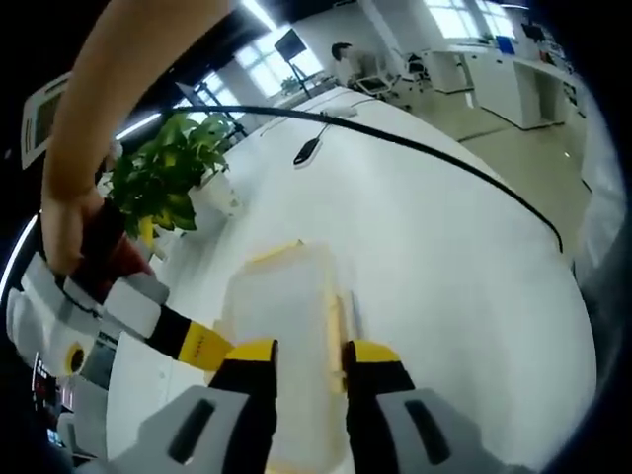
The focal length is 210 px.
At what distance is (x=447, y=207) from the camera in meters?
0.199

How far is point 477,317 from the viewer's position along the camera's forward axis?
12.2cm

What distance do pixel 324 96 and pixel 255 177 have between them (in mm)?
937

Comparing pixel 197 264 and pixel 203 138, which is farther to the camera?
pixel 197 264

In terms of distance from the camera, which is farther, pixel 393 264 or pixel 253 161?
pixel 253 161

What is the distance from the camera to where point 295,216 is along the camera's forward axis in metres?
0.338

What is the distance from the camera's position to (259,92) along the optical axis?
3.607m

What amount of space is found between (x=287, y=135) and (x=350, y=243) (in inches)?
26.45

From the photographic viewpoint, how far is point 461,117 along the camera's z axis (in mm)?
1579

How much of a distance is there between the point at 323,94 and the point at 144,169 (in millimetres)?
1324

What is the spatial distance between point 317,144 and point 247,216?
24.9 cm

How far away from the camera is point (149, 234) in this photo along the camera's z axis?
0.314m

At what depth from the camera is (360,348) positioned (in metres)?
0.095

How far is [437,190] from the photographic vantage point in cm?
22.1

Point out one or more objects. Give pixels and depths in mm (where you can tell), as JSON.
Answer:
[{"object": "white table", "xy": [454, 286], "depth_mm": 149}, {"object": "yellow latch", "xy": [276, 253]}, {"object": "potted green plant", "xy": [168, 183], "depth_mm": 333}, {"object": "clear plastic food container", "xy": [286, 306]}, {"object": "black cable", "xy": [415, 146]}]

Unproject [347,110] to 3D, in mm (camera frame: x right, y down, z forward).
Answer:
(109, -418, 539)

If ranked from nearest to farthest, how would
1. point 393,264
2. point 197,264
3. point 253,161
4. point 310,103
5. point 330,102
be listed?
point 393,264
point 197,264
point 253,161
point 330,102
point 310,103

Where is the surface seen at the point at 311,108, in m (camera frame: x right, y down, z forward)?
(-0.001, -0.742, 0.950)
